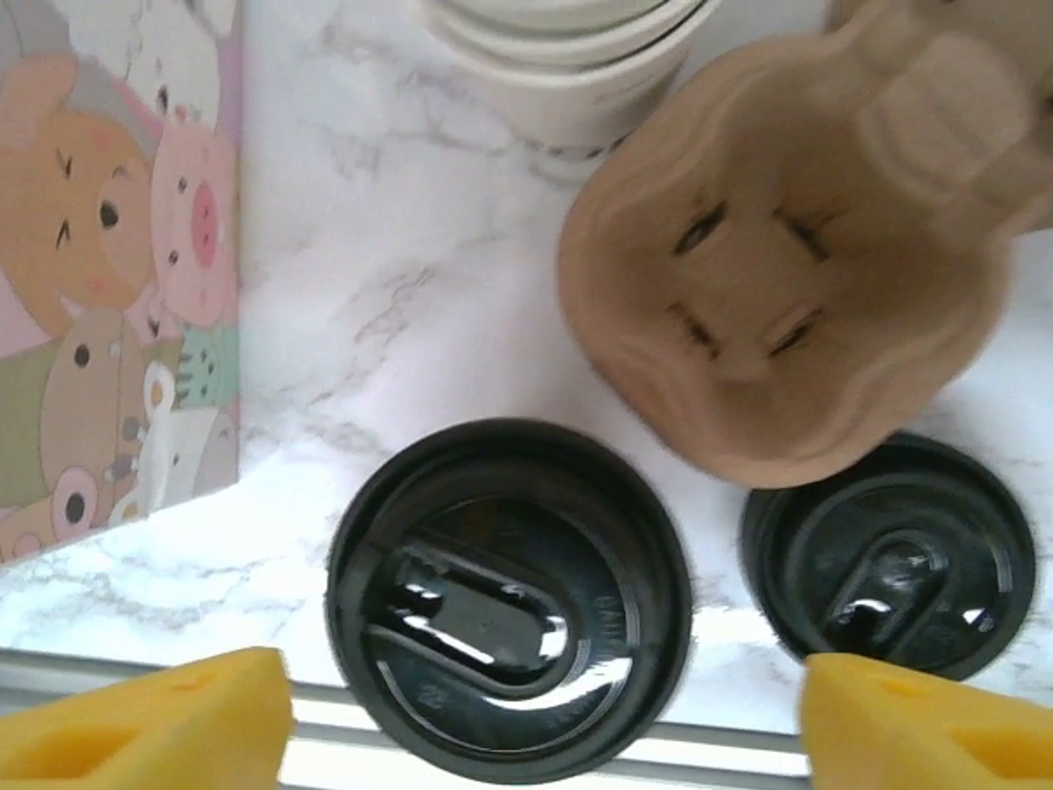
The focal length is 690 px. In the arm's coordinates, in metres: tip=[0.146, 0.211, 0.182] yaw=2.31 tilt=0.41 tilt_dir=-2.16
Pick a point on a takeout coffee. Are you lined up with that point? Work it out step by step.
Takeout coffee: pixel (508, 599)
Where the gripper would land: (573, 571)
Offset right in the picture ≈ -0.014 m
Offset up in the picture ≈ -0.006 m
Picture right, in the arm's axes = (cos(yaw), sin(yaw)) = (cos(2.31), sin(2.31)) = (-0.674, 0.739)
Picture up, in the arm's axes = (-sin(yaw), cos(yaw)) = (-0.739, -0.674)
Move = offset right × picture right + offset up × picture up = -0.014 × (-0.674, 0.739) + (-0.006) × (-0.739, -0.674) = (0.014, -0.006) m
Goal = tip + move = (0.146, 0.211) + (0.014, -0.006) = (0.160, 0.205) m
Length of the move = √(0.014² + (-0.006)²) = 0.015 m
Lined up (within 0.02 m)? 0.015 < 0.02, so yes
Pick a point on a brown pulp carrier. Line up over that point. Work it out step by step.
Brown pulp carrier: pixel (786, 330)
Where the gripper would land: (573, 571)
Offset right in the picture ≈ 0.063 m
Offset up in the picture ≈ 0.057 m
Picture right, in the arm's axes = (cos(yaw), sin(yaw)) = (cos(2.31), sin(2.31)) = (-0.674, 0.739)
Picture up, in the arm's axes = (-sin(yaw), cos(yaw)) = (-0.739, -0.674)
Move = offset right × picture right + offset up × picture up = 0.063 × (-0.674, 0.739) + 0.057 × (-0.739, -0.674) = (-0.085, 0.008) m
Goal = tip + move = (0.146, 0.211) + (-0.085, 0.008) = (0.061, 0.219) m
Length of the move = √((-0.085)² + 0.008²) = 0.085 m
Lined up before moving (within 0.02 m)? 0.085 ≥ 0.02, so no
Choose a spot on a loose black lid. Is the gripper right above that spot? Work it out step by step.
Loose black lid: pixel (890, 556)
Where the gripper would land: (573, 571)
Offset right in the picture ≈ 0.097 m
Offset up in the picture ≈ -0.014 m (measured in the arm's xy plane; from this camera angle, the point appears above the landing spot)
Picture right, in the arm's axes = (cos(yaw), sin(yaw)) = (cos(2.31), sin(2.31)) = (-0.674, 0.739)
Picture up, in the arm's axes = (-sin(yaw), cos(yaw)) = (-0.739, -0.674)
Move = offset right × picture right + offset up × picture up = 0.097 × (-0.674, 0.739) + (-0.014) × (-0.739, -0.674) = (-0.055, 0.081) m
Goal = tip + move = (0.146, 0.211) + (-0.055, 0.081) = (0.091, 0.292) m
Length of the move = √((-0.055)² + 0.081²) = 0.098 m
Lined up (within 0.02 m)? 0.098 ≥ 0.02, so no
